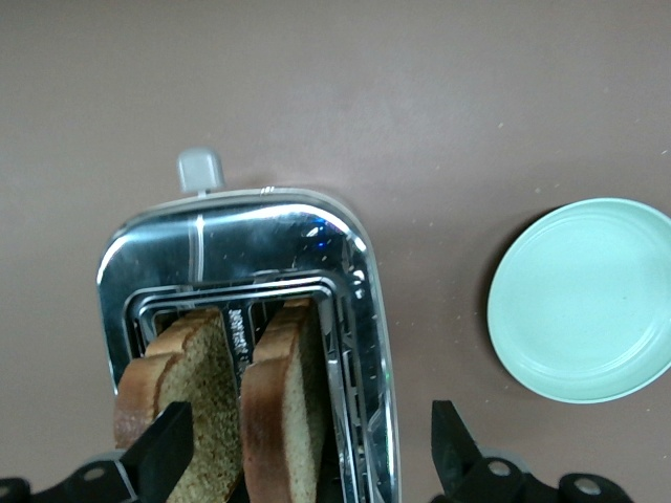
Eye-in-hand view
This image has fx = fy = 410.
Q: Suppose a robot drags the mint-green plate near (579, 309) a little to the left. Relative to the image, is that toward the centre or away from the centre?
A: toward the centre
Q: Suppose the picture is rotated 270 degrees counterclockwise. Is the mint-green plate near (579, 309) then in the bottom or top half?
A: bottom
